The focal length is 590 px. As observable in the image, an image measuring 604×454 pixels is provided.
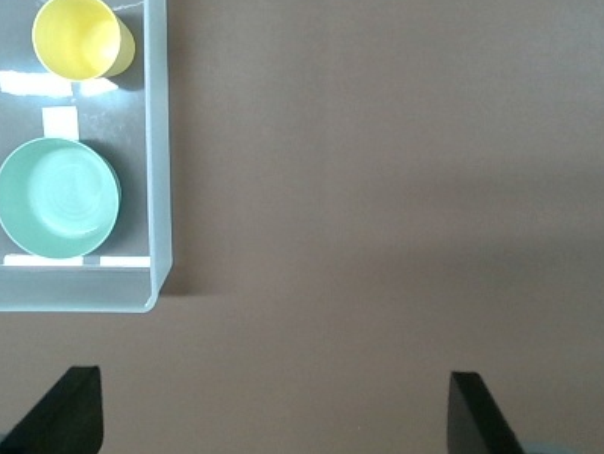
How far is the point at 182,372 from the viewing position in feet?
2.117

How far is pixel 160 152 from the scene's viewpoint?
564mm

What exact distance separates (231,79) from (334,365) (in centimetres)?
31.9

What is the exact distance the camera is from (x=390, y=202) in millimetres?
609

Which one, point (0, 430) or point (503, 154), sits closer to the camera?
point (503, 154)

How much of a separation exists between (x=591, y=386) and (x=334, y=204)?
344mm

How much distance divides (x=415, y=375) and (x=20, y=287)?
411mm

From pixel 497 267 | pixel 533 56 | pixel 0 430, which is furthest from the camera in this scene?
pixel 0 430

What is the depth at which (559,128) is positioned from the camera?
1.945ft

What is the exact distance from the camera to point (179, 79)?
1.935 feet

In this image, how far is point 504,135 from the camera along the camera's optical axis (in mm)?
595

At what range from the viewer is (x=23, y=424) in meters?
0.123

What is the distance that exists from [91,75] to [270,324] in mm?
311

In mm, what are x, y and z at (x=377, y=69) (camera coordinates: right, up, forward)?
(76, 160, 584)

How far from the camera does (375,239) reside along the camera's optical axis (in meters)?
0.616

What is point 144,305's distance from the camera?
52.9 centimetres

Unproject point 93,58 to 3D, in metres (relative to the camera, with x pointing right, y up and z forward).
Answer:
(-0.208, 0.168, 0.577)

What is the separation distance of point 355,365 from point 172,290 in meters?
0.211

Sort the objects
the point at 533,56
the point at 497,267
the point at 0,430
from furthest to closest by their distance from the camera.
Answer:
the point at 0,430 → the point at 497,267 → the point at 533,56

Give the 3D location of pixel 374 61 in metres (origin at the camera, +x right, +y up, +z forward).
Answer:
(0.073, 0.168, 0.583)

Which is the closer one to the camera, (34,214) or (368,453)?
(34,214)

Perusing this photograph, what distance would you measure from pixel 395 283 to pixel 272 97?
231 millimetres
